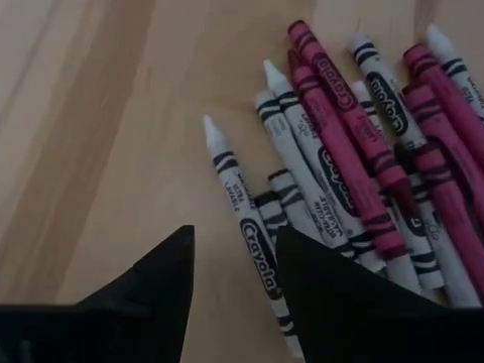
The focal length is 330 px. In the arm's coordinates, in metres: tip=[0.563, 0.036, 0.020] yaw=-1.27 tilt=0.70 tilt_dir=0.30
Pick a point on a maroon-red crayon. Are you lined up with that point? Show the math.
Maroon-red crayon: at (379, 155)
Spot straight below the gripper: (236, 246)
Error right in the image ~ 0.052 m
Error up in the image ~ 0.029 m
Image right, in the arm's axes = (cos(yaw), sin(yaw)) = (cos(-1.27), sin(-1.27)) = (0.296, -0.955)
Image up, in the arm's axes = (-sin(yaw), cos(yaw)) = (0.955, 0.296)
Move = error right * image right + error up * image up = 0.052 * (0.296, -0.955) + 0.029 * (0.955, 0.296) = (0.043, -0.041) m
Target = tip + move = (0.563, 0.036) + (0.043, -0.041) = (0.606, -0.005) m
Length of the move = sqrt(0.043**2 + (-0.041)**2) = 0.059 m
Lined up (within 0.02 m)? 0.059 >= 0.02, so no
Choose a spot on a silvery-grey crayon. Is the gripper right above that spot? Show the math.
Silvery-grey crayon: at (227, 166)
Spot straight below the gripper: (236, 246)
Error right in the image ~ -0.003 m
Error up in the image ~ 0.028 m
Image right, in the arm's axes = (cos(yaw), sin(yaw)) = (cos(-1.27), sin(-1.27)) = (0.296, -0.955)
Image up, in the arm's axes = (-sin(yaw), cos(yaw)) = (0.955, 0.296)
Move = error right * image right + error up * image up = -0.003 * (0.296, -0.955) + 0.028 * (0.955, 0.296) = (0.026, 0.011) m
Target = tip + move = (0.563, 0.036) + (0.026, 0.011) = (0.589, 0.047) m
Length of the move = sqrt(0.026**2 + 0.011**2) = 0.028 m
Lined up (within 0.02 m)? 0.028 >= 0.02, so no
